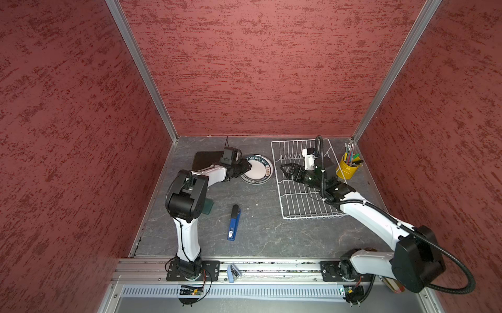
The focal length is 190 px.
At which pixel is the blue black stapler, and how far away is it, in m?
(236, 211), 0.872 m
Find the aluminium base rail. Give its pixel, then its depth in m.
(264, 281), 0.740 m
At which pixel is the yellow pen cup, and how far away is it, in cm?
(347, 172), 98.7 cm
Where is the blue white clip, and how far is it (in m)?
(233, 272), 0.733 m
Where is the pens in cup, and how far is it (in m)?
(350, 158), 0.993 m
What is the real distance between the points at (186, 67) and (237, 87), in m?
0.263
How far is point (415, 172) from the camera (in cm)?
81.2
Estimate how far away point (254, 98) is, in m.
1.053
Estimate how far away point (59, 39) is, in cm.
53.8
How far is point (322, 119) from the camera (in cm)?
117.9
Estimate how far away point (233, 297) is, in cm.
70.1
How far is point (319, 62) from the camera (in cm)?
90.4
